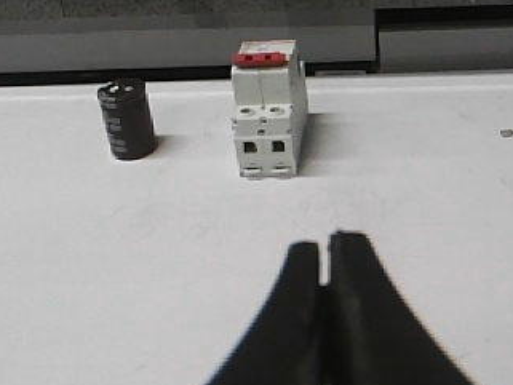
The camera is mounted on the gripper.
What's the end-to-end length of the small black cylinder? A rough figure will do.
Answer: about 5 cm
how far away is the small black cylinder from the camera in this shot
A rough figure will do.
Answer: about 49 cm
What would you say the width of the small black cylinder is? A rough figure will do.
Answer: about 3 cm
